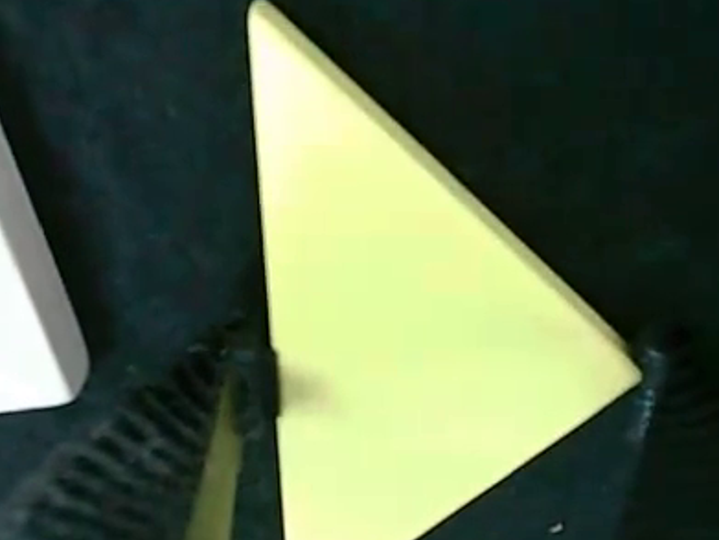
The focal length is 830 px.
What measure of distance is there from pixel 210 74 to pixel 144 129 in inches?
0.45

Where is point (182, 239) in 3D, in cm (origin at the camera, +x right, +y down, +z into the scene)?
(-2.4, -0.4, 11.1)

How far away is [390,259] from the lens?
10.6cm

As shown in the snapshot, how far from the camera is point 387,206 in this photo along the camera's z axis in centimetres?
10.2

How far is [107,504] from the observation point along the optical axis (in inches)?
3.57

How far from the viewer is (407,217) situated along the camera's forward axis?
0.103 meters

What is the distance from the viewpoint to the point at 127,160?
0.106 m

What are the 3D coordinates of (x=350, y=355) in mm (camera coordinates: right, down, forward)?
(-1, 12, 114)

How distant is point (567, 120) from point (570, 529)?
0.069 metres

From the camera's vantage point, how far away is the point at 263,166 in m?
0.102

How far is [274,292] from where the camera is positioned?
0.110m

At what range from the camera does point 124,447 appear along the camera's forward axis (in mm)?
98

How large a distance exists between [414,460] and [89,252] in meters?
0.054

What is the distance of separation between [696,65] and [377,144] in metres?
0.039

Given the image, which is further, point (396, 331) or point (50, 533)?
point (396, 331)

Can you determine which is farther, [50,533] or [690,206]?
[690,206]

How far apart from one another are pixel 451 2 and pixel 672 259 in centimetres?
4.5

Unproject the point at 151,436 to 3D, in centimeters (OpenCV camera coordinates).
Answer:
(-2.4, 1.9, 9.9)

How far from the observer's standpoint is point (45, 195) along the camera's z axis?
10.8 centimetres

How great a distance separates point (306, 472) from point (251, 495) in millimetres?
12
